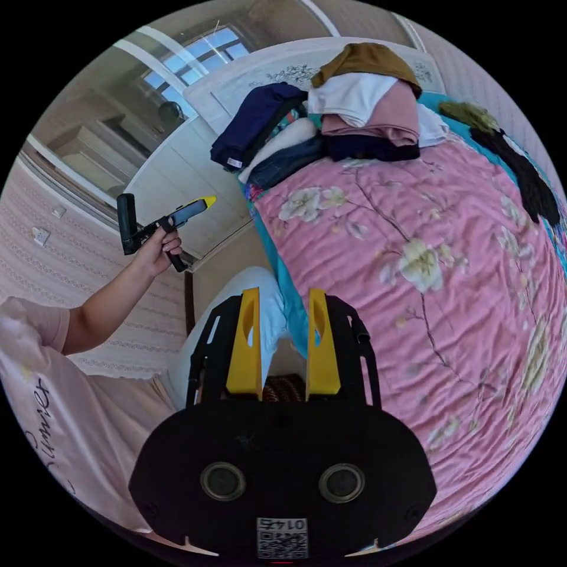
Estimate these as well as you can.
Estimate the true distance between the surface at x=241, y=164 and the surface at x=272, y=152. [m] Roughly is fine. Digits only.
0.10
What's the depth to the surface at x=272, y=152? [m] Roughly is fine. Digits only.
0.41
Can you tell how far the surface at x=241, y=164 is from the camera? [m] Roughly is fine. Digits only.
0.42
